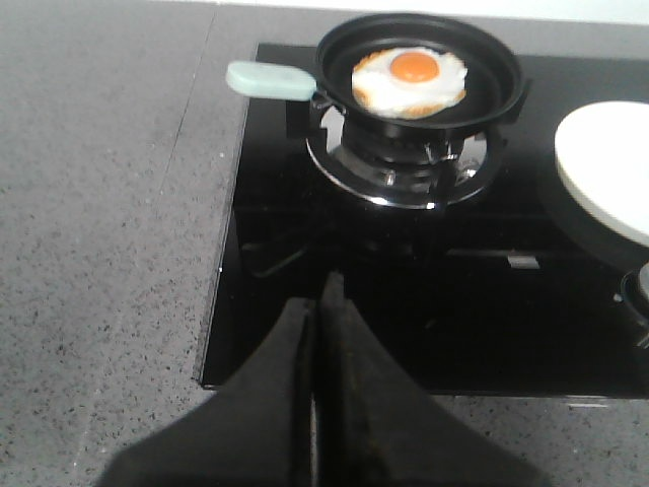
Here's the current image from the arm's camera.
Which is the closer of the two, the black frying pan or the pale green handle?
The pale green handle is in front.
How far back from the lens is the egg?
Its depth is about 15.7 inches.
Measure longest side of the pale green handle.
Probably 2.5 inches.
